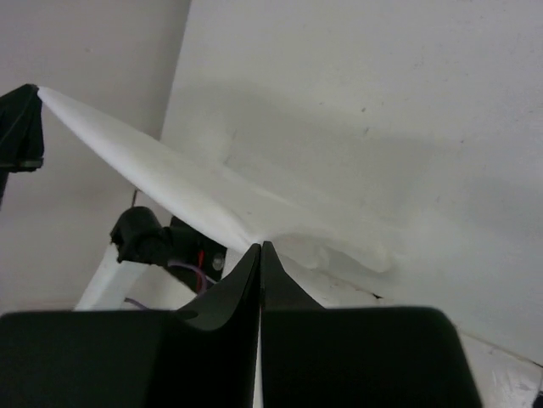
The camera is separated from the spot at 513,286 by 28 centimetres.
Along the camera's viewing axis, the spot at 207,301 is 9 centimetres out.
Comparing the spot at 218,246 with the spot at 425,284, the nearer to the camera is the spot at 425,284.
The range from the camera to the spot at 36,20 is 63 centimetres.
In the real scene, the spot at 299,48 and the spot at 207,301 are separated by 49 centimetres, point to point.
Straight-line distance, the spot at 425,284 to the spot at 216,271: 33 centimetres.
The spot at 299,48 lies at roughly 50 centimetres from the camera.
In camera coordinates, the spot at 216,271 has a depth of 56 centimetres.
